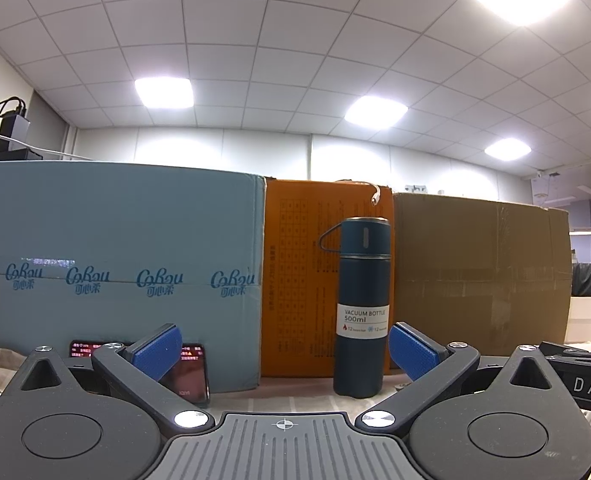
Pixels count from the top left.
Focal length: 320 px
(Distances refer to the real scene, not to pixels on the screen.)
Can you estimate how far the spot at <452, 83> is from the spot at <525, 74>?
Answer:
~782mm.
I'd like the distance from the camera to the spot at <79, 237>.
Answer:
~295mm.
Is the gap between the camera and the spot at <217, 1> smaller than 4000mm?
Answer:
Yep.
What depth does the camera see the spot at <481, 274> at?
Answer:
~459mm.
